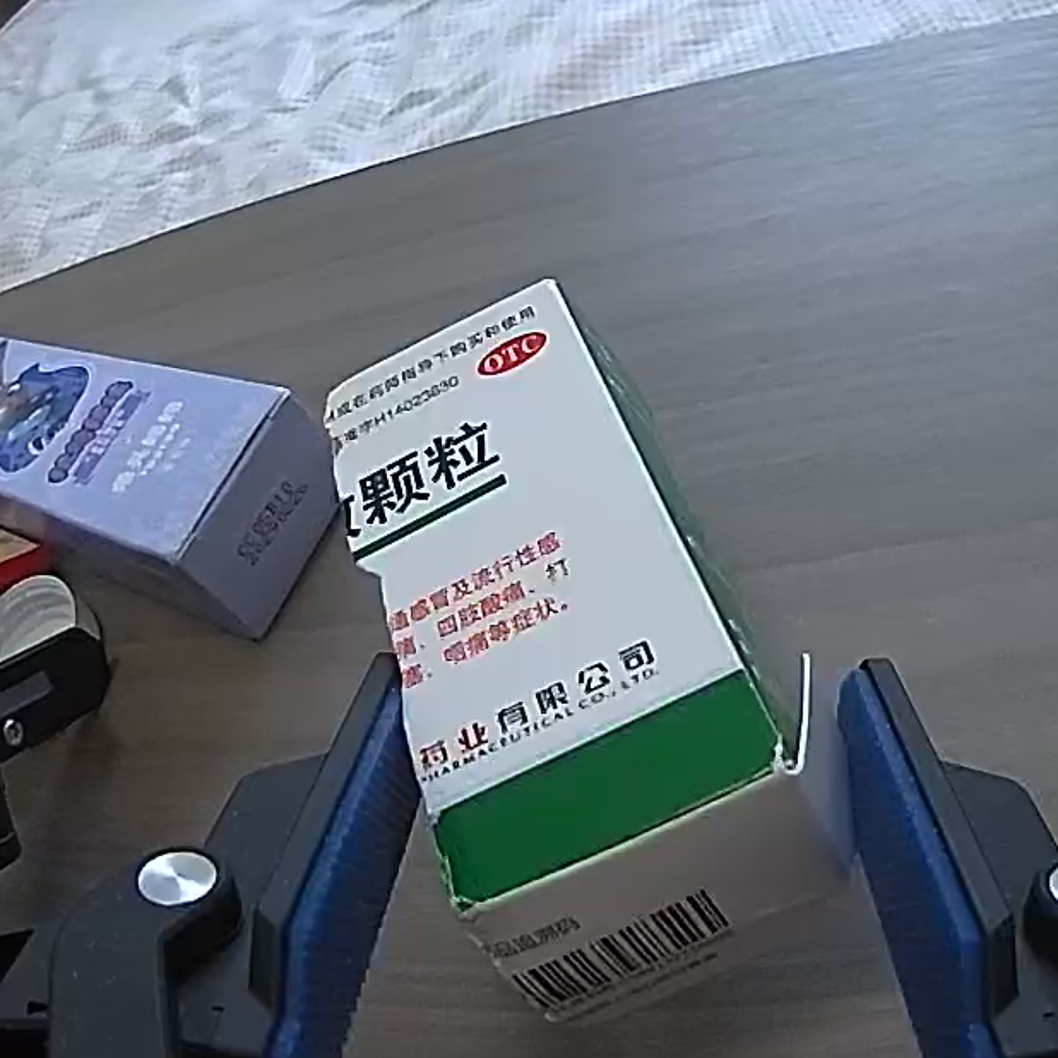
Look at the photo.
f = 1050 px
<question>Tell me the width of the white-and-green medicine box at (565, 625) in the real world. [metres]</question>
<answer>0.036 metres</answer>
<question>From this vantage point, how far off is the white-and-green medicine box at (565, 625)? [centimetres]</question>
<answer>I'd estimate 10.7 centimetres.</answer>
